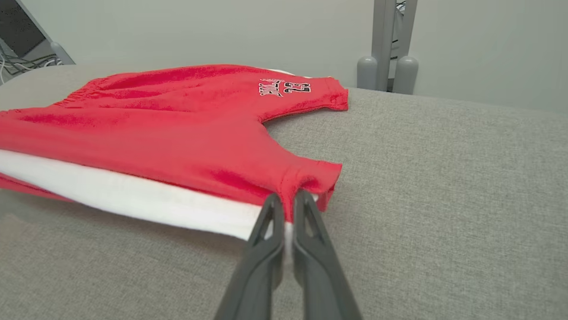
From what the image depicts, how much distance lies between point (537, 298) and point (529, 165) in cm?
11.9

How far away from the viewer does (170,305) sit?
0.658 feet

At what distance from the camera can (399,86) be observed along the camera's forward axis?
0.583 m

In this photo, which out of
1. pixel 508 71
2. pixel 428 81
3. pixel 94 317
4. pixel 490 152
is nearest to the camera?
pixel 94 317

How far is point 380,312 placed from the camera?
0.181m

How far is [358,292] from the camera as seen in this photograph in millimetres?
189

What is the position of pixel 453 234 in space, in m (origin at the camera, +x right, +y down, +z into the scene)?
(0.121, 0.053, 0.208)

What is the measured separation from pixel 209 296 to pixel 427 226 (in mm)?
162

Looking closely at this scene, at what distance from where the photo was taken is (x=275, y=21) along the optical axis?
0.571m

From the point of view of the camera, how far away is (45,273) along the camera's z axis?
23.1 centimetres

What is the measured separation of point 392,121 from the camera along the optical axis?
29.9 centimetres

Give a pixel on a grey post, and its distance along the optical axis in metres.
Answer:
(387, 15), 0.494 metres

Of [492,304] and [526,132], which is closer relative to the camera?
[492,304]

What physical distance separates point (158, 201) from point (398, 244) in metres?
0.161

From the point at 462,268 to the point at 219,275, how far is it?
16.4 centimetres

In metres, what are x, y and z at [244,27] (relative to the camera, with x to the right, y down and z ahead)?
(-0.084, -0.281, 0.607)

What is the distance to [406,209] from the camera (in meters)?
0.225

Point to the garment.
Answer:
(190, 92)

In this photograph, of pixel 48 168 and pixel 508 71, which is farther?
pixel 508 71
